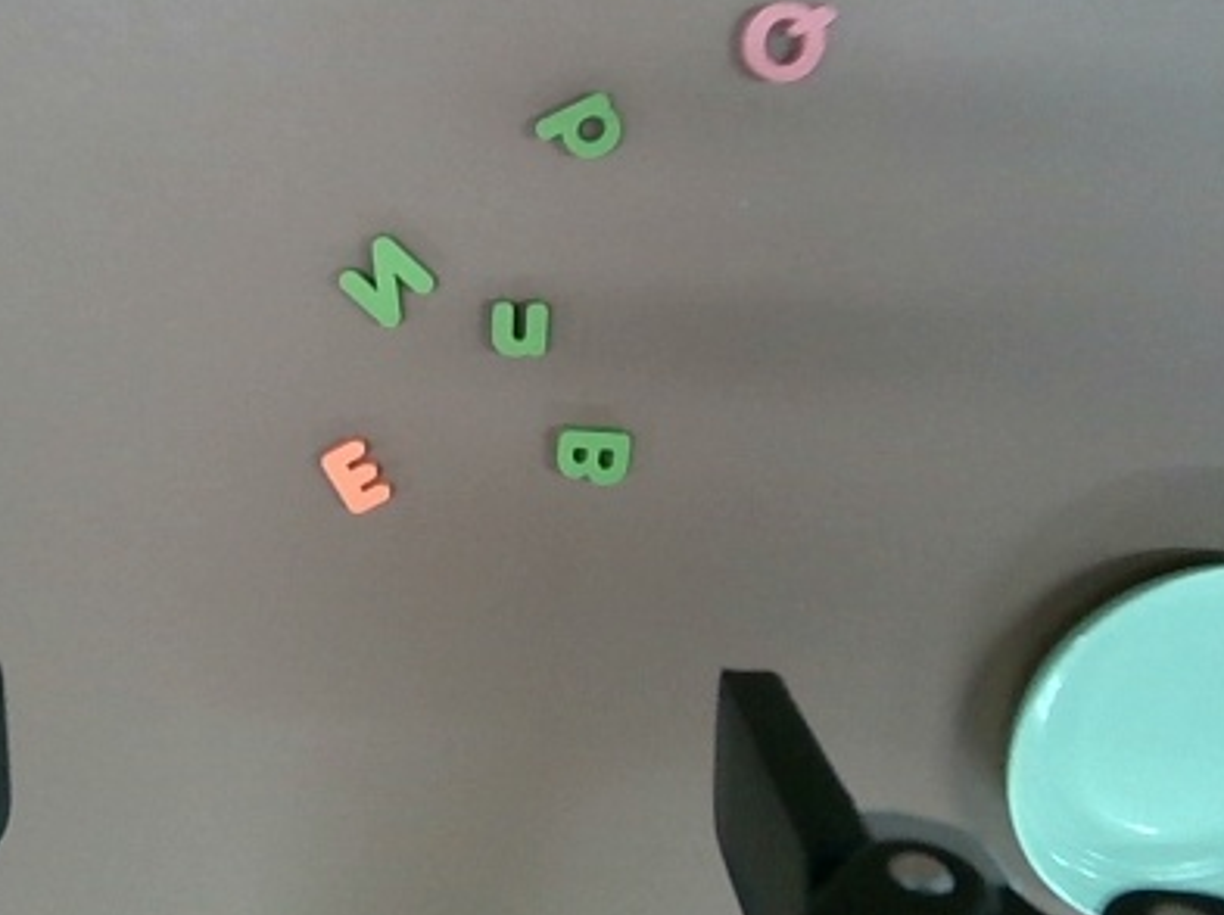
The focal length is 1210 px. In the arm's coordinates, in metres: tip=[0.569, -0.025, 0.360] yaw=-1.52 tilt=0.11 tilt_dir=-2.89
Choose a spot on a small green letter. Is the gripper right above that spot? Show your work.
Small green letter: at (583, 126)
Where the gripper would land: (393, 263)
Offset right in the image: about 0.082 m
Offset up in the image: about 0.056 m
Image right, in the arm's axes = (cos(yaw), sin(yaw)) = (cos(-1.52), sin(-1.52)) = (0.051, -0.999)
Image up, in the arm's axes = (-sin(yaw), cos(yaw)) = (0.999, 0.051)
Move = offset right * image right + offset up * image up = 0.082 * (0.051, -0.999) + 0.056 * (0.999, 0.051) = (0.060, -0.079) m
Goal = tip + move = (0.569, -0.025) + (0.060, -0.079) = (0.629, -0.104) m
Distance to move = sqrt(0.060^2 + (-0.079)^2) = 0.099 m
Lined up (within 0.02 m)? 0.099 >= 0.02, so no
